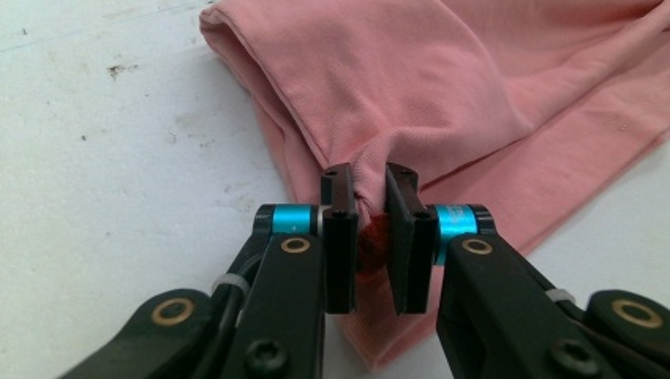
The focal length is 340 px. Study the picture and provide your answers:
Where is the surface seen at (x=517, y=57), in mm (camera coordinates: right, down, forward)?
(103, -75, 193)

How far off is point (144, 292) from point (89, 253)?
25mm

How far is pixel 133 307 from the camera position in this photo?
0.104 m

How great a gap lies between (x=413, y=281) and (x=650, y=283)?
0.351ft

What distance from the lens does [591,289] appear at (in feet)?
0.399

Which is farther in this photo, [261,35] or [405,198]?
[261,35]

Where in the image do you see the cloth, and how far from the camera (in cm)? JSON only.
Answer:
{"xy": [411, 95], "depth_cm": 14.1}

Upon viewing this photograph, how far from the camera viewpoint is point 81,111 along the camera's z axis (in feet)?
0.481

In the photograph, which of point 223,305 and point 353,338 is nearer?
point 223,305

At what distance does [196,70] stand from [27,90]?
0.072 metres

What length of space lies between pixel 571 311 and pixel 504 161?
0.098m

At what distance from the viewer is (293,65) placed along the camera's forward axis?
0.134 m

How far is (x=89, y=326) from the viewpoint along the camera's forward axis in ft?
0.329

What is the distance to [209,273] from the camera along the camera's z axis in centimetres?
11.2

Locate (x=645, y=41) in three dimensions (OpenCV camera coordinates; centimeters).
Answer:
(18.5, -8.8, 20.3)

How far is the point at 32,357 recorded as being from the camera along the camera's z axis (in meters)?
0.095

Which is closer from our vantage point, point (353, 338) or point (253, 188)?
point (353, 338)

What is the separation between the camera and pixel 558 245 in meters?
0.131
